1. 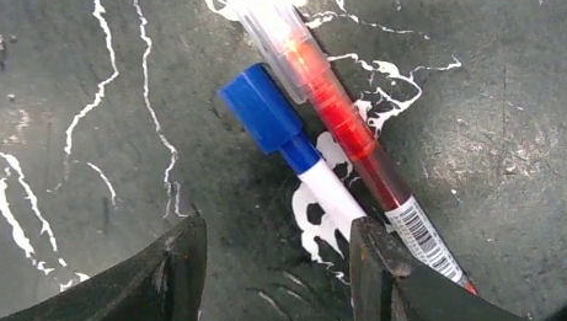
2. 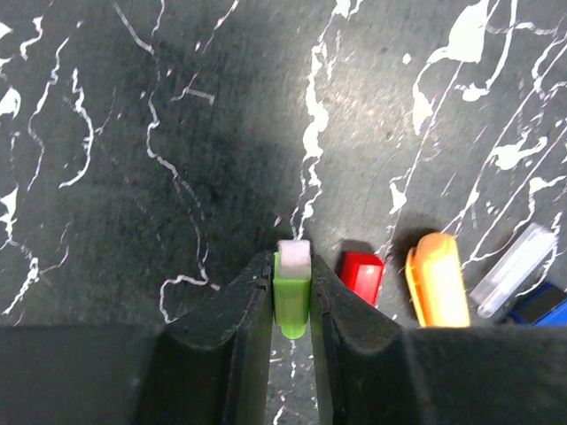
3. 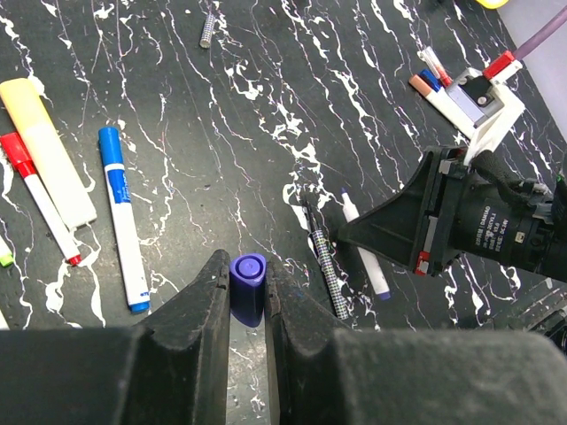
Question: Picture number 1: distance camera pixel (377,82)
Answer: Pixel (377,82) appears at a camera distance of 6.0 inches.

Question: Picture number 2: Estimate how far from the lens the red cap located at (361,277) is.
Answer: The depth at the red cap located at (361,277) is 5.7 inches.

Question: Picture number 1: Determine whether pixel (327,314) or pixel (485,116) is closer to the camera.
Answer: Of pixel (327,314) and pixel (485,116), the lower depth value goes to pixel (485,116).

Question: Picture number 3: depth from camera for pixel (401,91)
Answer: Measured from the camera, pixel (401,91) is 19.4 inches away.

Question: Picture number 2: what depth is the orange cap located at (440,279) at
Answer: The camera sees the orange cap located at (440,279) at a depth of 5.3 inches.

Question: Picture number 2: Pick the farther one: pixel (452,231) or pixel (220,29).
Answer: In terms of distance to the camera, between pixel (452,231) and pixel (220,29) the larger belongs to pixel (452,231).

